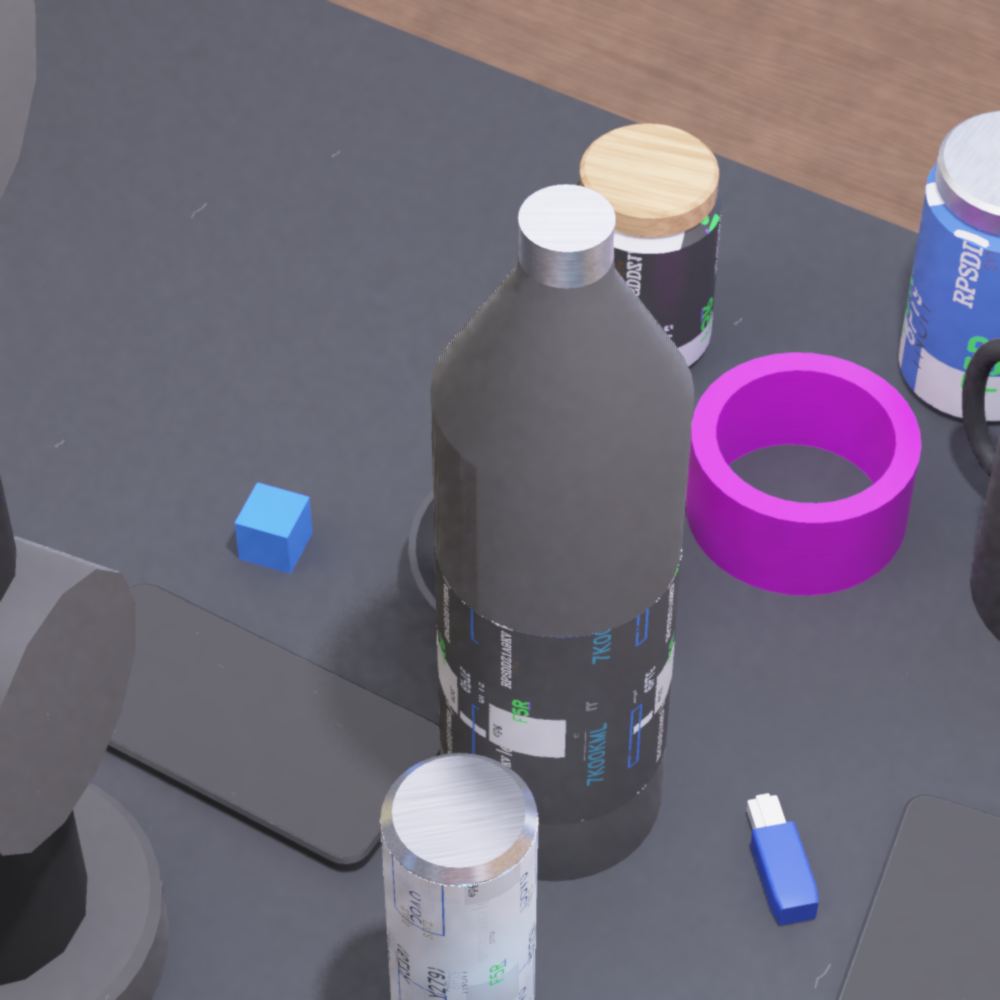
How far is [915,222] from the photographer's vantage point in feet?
7.638

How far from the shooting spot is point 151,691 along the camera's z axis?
1.086 metres

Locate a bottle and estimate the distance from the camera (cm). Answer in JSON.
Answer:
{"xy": [562, 534], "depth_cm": 87.7}

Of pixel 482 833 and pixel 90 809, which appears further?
pixel 90 809

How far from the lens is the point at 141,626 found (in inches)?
43.61

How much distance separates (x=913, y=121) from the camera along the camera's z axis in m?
2.414

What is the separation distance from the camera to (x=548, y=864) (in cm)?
102.7

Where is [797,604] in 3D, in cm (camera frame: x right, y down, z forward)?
(12.6, 4.4, 112.6)

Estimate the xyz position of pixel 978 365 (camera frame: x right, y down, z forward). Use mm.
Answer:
(199, -56, 1109)

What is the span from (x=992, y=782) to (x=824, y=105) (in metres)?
1.445

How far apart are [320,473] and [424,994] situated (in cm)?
30.1

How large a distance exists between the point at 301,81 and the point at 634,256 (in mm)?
275

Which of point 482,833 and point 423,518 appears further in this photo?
point 423,518

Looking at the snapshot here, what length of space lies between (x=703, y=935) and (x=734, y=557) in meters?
0.179

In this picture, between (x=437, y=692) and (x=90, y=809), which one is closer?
(x=90, y=809)

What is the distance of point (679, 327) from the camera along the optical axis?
46.61 inches

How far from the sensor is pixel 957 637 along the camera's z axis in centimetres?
111.5

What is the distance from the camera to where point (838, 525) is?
3.594 feet
